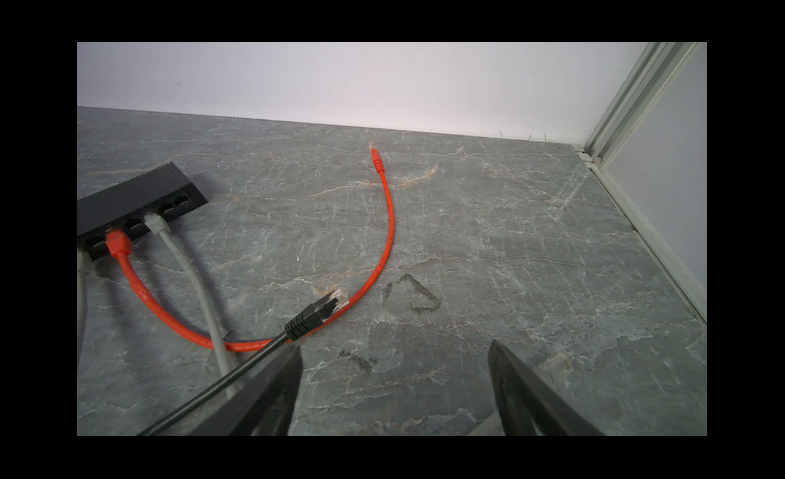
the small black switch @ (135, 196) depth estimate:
23.3 centimeters.
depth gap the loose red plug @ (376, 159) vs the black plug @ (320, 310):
15.8 centimeters.
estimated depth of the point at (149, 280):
20.1 centimeters.
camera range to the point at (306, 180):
29.7 centimeters.
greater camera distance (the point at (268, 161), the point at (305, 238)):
The point at (268, 161).
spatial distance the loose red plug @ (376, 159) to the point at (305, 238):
14.0 centimeters.
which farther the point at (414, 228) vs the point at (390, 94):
The point at (390, 94).
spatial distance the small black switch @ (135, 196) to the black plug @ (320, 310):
25.7 centimeters.
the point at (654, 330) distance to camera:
17.3 centimeters.
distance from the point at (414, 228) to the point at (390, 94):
26.4 centimeters.
